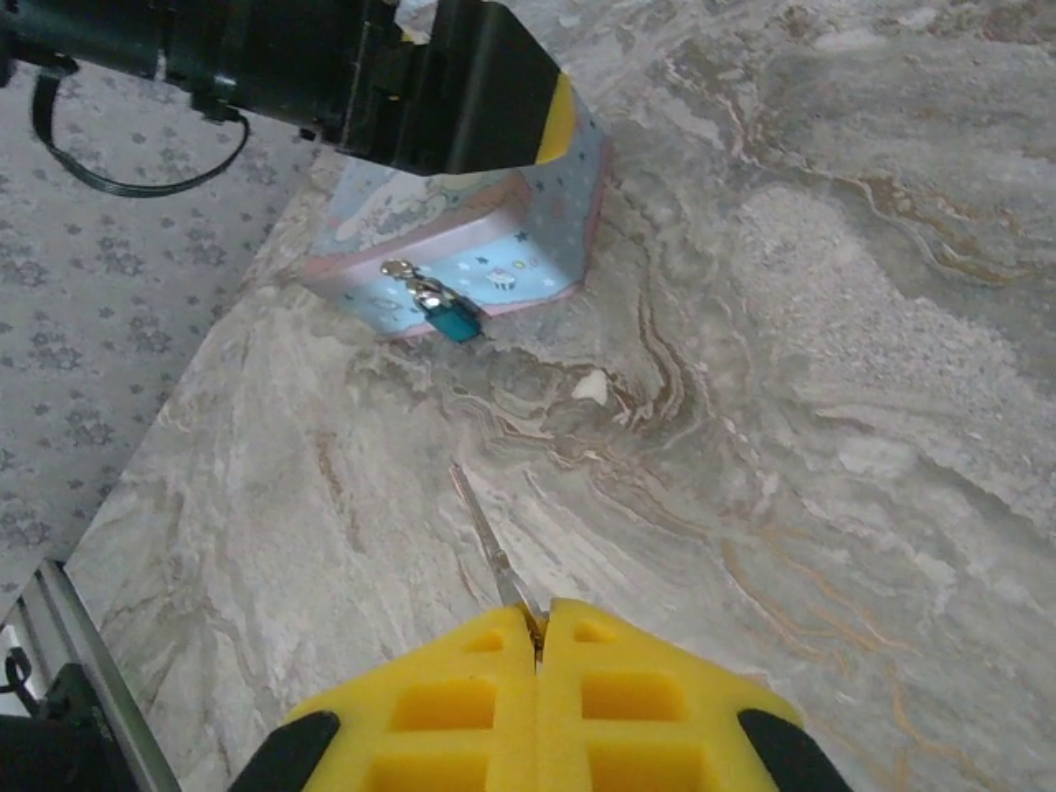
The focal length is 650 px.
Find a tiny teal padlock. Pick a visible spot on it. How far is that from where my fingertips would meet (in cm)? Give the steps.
Where the fingertips would meet: at (538, 640), depth ~ 9.4 cm
Tiny teal padlock: at (446, 309), depth ~ 38.1 cm
Ahead = object depth - fingertip depth = 38.1 - 9.4 = 28.7 cm
Right of the fingertips ~ -5.1 cm
Down from the fingertips ~ -8.6 cm
Distance = sqrt(ahead**2 + right**2 + down**2) = sqrt(28.7**2 + (-5.1)**2 + (-8.6)**2) = 30.4 cm
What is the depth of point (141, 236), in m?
0.662
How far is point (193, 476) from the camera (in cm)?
54.1
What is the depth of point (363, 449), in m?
0.412
